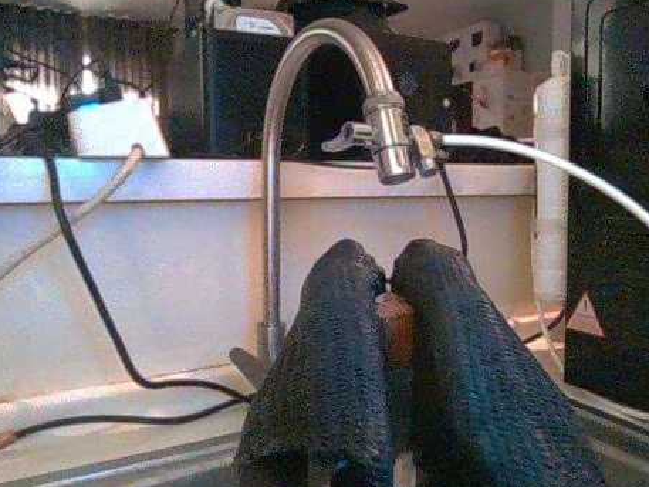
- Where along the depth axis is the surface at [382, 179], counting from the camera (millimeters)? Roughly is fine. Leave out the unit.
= 355
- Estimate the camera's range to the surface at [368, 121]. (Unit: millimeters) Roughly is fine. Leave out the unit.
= 351
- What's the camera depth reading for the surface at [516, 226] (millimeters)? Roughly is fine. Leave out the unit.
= 714
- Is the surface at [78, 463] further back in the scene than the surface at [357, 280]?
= Yes.
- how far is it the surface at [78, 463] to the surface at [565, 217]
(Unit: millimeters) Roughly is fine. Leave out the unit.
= 504
